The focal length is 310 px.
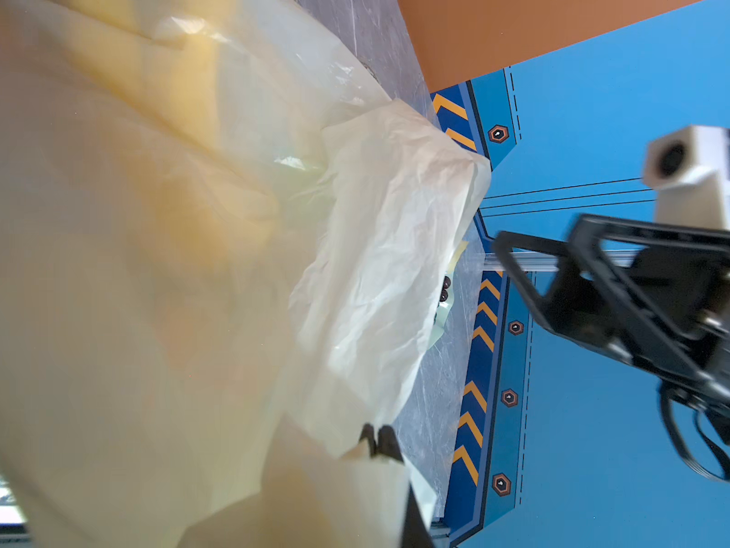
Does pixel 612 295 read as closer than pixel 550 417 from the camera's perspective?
Yes

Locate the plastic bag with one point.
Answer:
(141, 285)

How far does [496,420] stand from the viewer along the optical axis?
0.823m

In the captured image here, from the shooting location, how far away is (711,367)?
0.421 feet

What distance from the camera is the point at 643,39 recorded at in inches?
18.62

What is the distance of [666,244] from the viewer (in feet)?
0.453

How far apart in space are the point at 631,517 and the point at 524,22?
3.044 ft

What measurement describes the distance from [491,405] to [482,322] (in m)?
0.236

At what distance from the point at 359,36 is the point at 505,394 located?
853 mm

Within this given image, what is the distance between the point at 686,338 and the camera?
13.2 centimetres

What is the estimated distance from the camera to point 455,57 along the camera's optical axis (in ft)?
1.940

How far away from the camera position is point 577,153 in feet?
2.177

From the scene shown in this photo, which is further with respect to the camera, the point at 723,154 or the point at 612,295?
the point at 723,154

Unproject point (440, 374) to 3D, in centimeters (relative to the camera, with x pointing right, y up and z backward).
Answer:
(17.3, -21.4, -70.0)

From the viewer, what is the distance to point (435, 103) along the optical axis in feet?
2.230

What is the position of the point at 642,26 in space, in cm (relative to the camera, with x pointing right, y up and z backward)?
(44.2, 36.8, -46.2)

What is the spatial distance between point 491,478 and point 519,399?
199 mm

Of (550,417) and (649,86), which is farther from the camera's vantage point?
(550,417)
